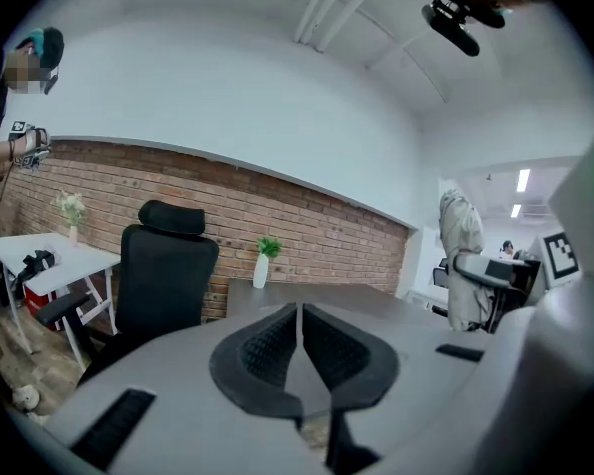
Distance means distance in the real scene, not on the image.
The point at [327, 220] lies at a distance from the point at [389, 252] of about 0.88 m.
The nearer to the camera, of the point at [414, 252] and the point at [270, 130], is the point at [270, 130].
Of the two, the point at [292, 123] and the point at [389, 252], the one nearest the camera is the point at [292, 123].
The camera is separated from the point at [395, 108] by 1.28 m.
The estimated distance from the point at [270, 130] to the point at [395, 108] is 1.71 m.
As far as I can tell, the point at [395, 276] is 1.56 m from the camera.
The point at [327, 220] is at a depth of 1.13 m.
